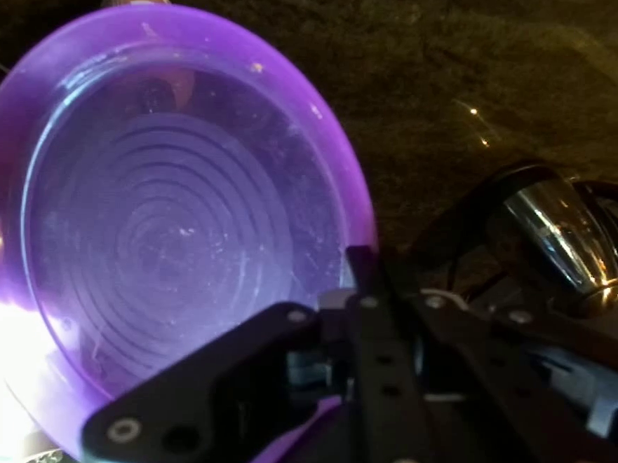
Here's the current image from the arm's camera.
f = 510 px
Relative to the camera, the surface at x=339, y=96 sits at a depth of 56.2cm.
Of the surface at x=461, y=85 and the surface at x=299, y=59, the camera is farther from the surface at x=461, y=85.
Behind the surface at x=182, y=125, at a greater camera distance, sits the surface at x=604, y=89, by 48.5cm.
